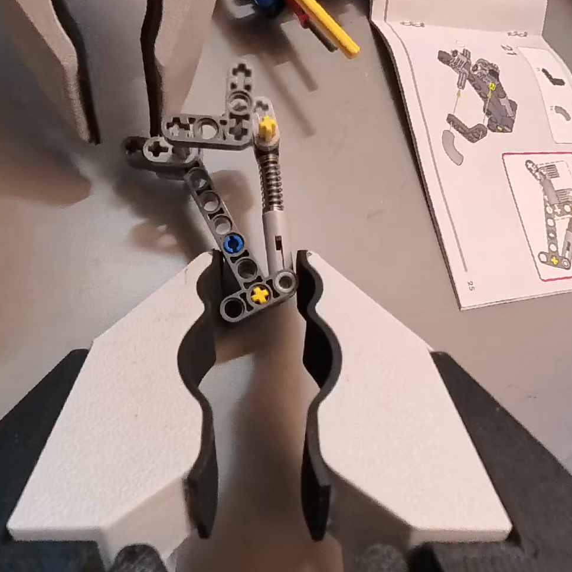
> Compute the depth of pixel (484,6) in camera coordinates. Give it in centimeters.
about 24.1 centimeters
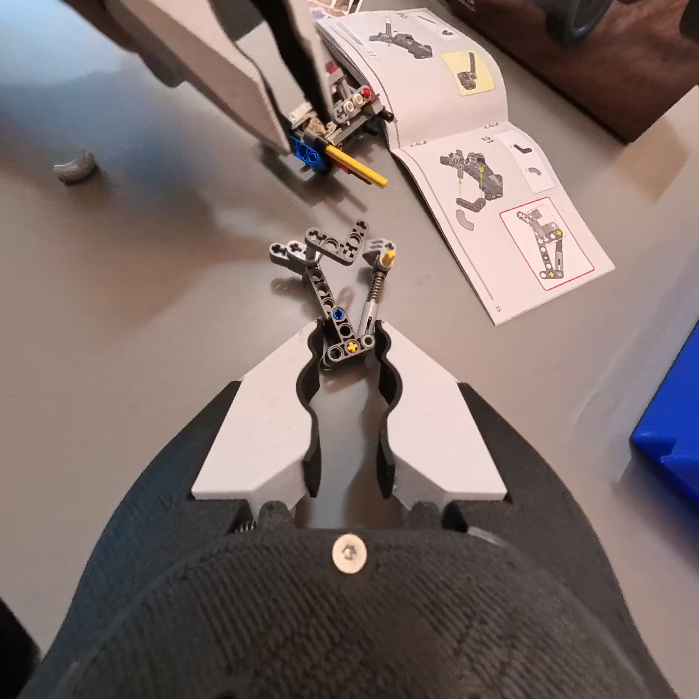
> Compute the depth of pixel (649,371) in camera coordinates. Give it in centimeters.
about 17.7 centimeters
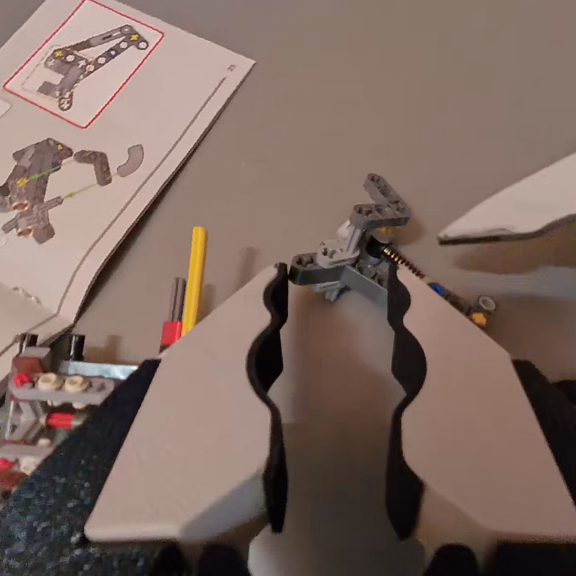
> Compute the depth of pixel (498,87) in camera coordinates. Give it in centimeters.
about 18.9 centimeters
